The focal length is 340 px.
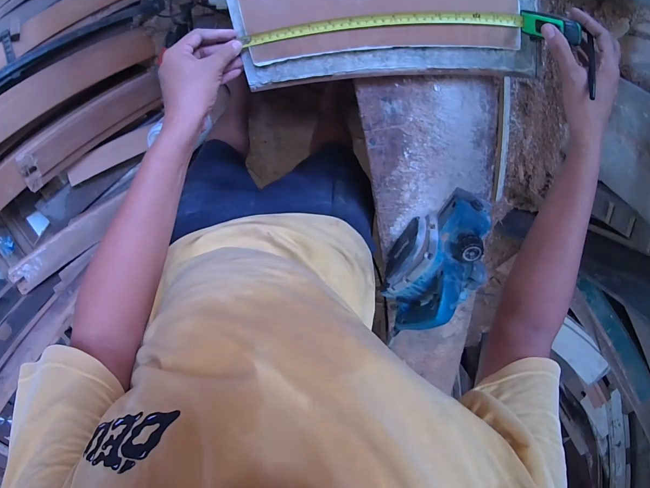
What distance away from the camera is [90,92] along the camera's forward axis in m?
0.848

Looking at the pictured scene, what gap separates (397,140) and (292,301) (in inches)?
11.70

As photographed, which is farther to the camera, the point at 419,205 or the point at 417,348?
the point at 417,348

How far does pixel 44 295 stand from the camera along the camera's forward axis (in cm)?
97.4

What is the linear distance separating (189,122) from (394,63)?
258 mm

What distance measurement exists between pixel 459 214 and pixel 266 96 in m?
0.930

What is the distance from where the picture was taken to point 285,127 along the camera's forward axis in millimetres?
1221

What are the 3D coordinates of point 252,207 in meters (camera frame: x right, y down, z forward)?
(-0.122, -0.061, 0.556)

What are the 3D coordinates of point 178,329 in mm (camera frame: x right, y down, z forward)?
(-133, 78, 278)

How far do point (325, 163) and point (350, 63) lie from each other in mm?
318

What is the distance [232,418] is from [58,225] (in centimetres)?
124.1

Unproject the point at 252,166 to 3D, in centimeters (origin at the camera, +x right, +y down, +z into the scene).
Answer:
(-29.5, -31.9, 133.5)

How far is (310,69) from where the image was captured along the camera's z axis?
0.391 meters

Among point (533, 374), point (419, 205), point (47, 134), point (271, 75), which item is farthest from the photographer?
point (47, 134)

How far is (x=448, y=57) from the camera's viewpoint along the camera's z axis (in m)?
0.355

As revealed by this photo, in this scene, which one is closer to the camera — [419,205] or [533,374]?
[533,374]

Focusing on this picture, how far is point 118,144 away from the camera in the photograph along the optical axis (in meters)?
1.020

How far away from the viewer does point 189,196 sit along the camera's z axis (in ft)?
1.930

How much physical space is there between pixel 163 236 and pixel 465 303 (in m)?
0.645

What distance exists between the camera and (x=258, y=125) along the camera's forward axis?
48.04 inches

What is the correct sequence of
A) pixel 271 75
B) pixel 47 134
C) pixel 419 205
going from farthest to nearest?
pixel 47 134, pixel 419 205, pixel 271 75

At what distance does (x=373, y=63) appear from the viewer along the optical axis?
377 millimetres

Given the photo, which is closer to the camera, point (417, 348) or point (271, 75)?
point (271, 75)
